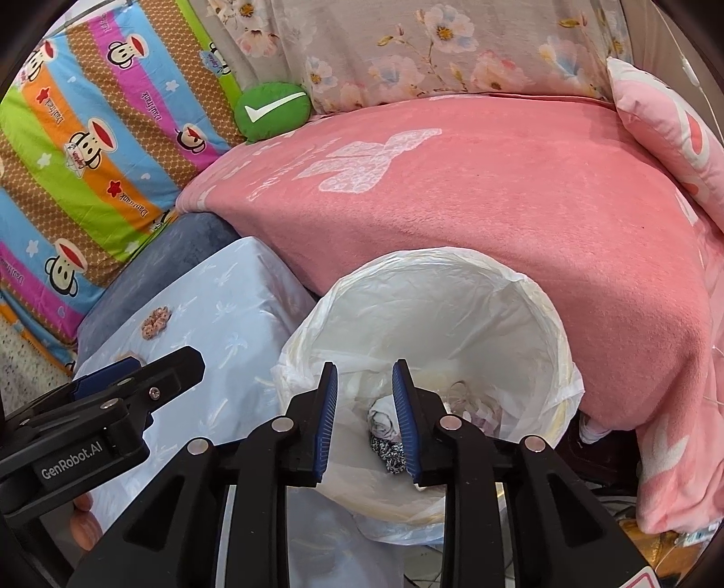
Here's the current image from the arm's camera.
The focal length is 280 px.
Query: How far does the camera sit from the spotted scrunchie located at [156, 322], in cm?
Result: 38.3 cm
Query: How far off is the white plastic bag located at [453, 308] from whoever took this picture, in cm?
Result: 31.6 cm
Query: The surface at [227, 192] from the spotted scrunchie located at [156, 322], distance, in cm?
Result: 41.5 cm
